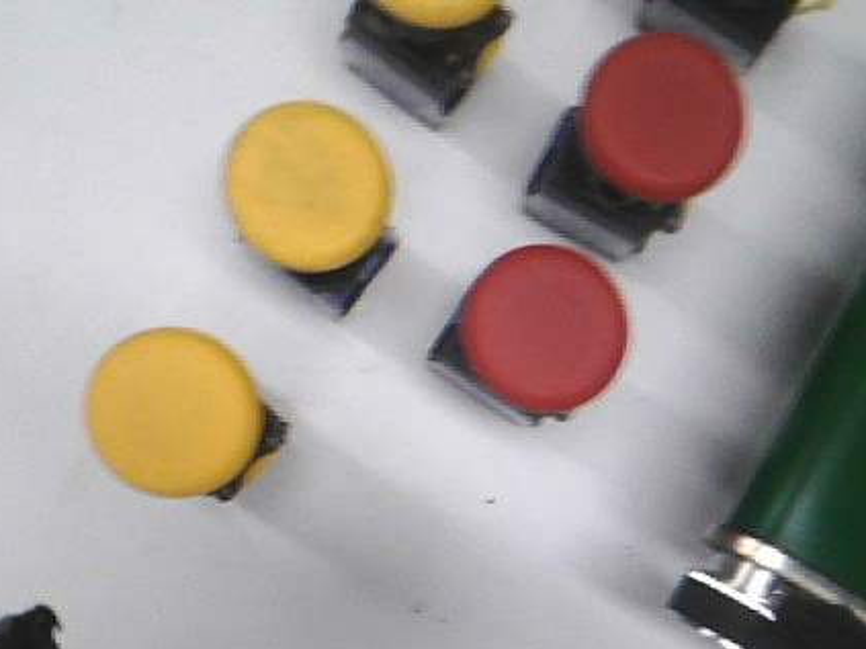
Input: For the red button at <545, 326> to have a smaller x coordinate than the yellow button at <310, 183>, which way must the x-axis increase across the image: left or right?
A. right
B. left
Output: B
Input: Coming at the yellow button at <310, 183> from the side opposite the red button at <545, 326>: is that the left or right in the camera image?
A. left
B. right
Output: A
